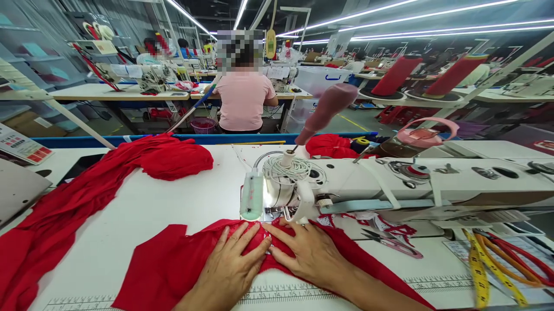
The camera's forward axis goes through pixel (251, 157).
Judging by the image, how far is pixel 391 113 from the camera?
8.140 ft

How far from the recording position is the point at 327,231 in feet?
0.941

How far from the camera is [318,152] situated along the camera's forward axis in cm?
44.5

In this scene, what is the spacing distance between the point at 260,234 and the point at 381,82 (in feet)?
1.947

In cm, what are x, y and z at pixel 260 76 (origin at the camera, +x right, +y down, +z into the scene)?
(5.4, -65.5, 84.0)

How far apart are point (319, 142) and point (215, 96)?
2.928 ft

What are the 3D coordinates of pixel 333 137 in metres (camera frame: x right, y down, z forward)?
(0.288, -0.092, 0.479)

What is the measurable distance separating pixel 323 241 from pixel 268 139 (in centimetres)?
54.9

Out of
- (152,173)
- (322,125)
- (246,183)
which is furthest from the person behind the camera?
(152,173)

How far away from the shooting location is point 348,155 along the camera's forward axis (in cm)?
40.7

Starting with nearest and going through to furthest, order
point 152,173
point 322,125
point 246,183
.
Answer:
point 322,125
point 246,183
point 152,173

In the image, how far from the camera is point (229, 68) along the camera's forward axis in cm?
128.2

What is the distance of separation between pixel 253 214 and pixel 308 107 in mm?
1720

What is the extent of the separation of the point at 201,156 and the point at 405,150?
682 mm

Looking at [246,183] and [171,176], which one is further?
[171,176]

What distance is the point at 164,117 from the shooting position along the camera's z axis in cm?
163.3

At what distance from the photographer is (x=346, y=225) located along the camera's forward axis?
1.076 feet

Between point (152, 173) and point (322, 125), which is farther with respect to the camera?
point (152, 173)

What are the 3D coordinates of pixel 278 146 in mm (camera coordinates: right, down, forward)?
(114, -55, 572)

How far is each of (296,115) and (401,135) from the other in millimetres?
1355

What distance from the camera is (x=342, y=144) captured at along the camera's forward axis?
450 millimetres

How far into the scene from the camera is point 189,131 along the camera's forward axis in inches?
69.44
